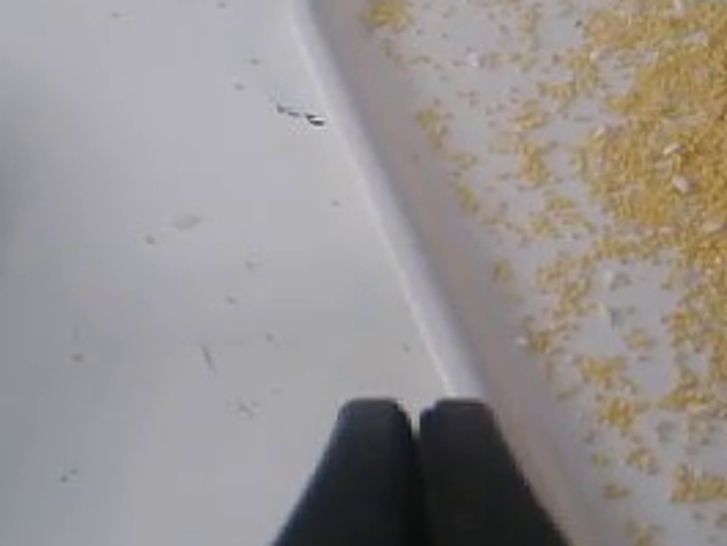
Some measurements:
[request] Is the camera closer to pixel x=665, y=511 than to pixel x=459, y=434?
[reply] No
[request] Is the camera closer to pixel x=615, y=484 than to pixel x=294, y=89?
[reply] Yes
[request] Does pixel x=569, y=443 sit beyond the 0.4 metres mark from the camera?
[reply] No
[request] distance from pixel x=615, y=484 to pixel x=665, y=511, in meters? Just the number.
[reply] 0.010
[request] What's the depth to pixel x=69, y=415, in meters? Just the number.
[reply] 0.281
[request] How much distance separates the camera from pixel x=687, y=283, in meters? Just the number.
[reply] 0.273
